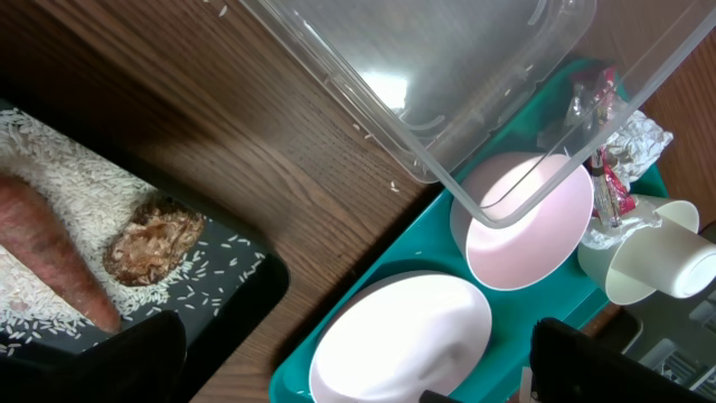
I need to move sideways to line up with the pink bowl located at 516,253, and the move is 14.5 centimeters to the right.
For the fingertips to be even with the pink bowl located at 516,253, the arm must advance 20.8 centimeters.
